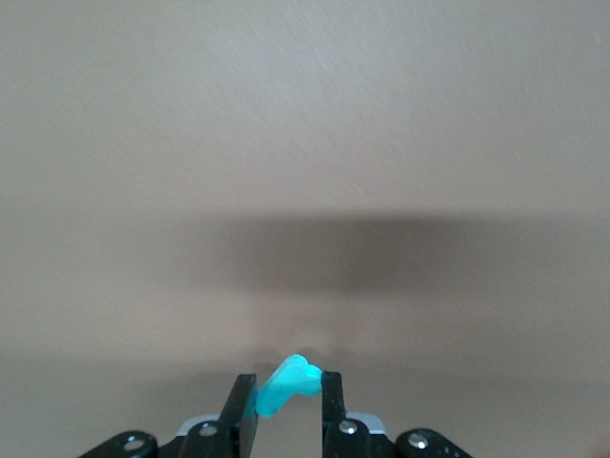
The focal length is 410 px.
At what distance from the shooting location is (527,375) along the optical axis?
0.160 meters

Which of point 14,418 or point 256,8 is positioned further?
point 14,418

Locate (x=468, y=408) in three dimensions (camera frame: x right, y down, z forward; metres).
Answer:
(0.068, 0.075, 0.165)

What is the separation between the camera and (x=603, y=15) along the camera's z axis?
0.136 meters

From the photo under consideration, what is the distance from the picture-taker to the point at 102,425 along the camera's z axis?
0.181 m

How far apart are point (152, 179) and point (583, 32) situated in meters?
0.162

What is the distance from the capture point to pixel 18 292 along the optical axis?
0.173 m

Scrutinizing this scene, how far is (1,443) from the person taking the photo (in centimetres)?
18.8

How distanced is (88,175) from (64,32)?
0.052 meters

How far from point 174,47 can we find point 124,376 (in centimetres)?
13.6

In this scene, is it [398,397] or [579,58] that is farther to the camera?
[398,397]

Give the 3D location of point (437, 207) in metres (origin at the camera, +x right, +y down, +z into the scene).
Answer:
(0.050, -0.008, 0.152)

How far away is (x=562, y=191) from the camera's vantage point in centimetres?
14.7

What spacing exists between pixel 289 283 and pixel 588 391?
129 millimetres

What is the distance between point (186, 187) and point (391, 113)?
3.22 inches

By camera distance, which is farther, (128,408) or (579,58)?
(128,408)

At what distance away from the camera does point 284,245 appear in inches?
6.27

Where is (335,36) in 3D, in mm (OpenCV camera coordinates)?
(11, -68, 145)

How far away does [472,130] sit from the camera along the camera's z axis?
14.6 cm

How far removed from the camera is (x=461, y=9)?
0.459ft

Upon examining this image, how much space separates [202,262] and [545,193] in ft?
0.437
